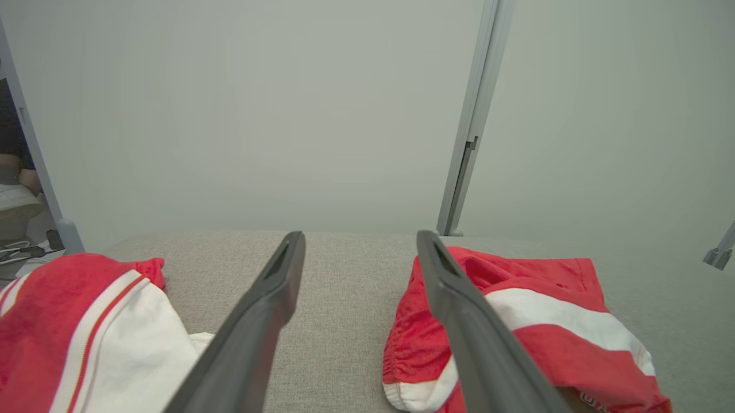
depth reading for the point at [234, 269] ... 33.3 centimeters
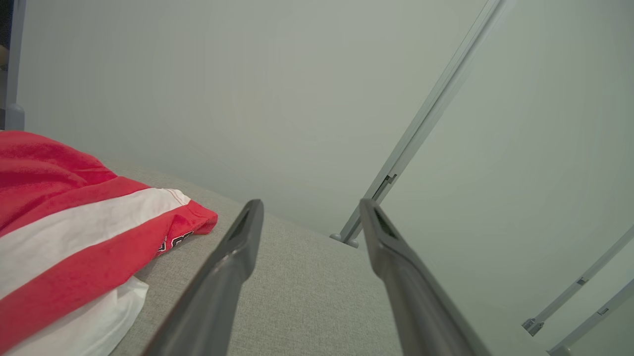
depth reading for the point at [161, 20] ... 52.7 centimeters
